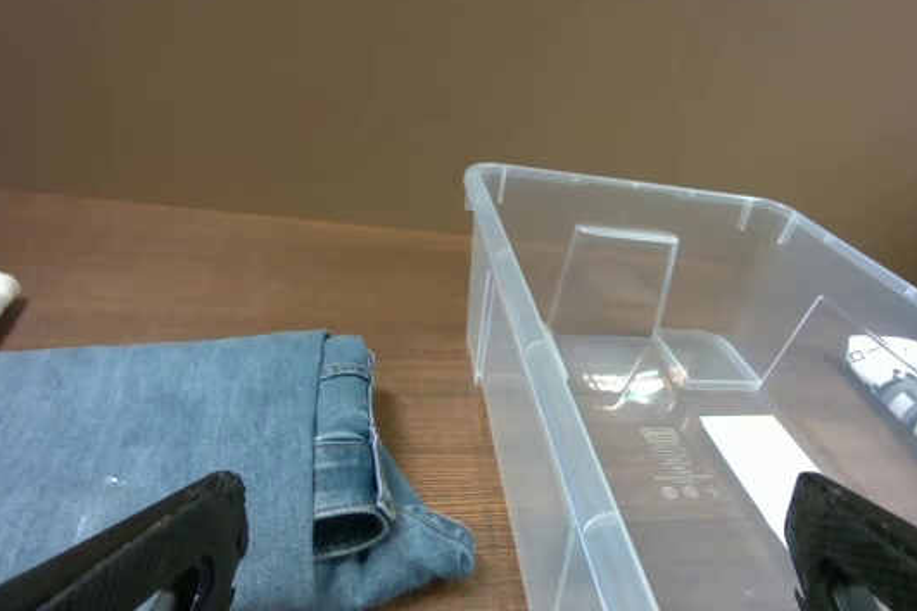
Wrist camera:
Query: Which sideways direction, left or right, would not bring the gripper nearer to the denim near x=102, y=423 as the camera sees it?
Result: right
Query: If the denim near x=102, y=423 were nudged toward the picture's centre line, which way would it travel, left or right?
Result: right
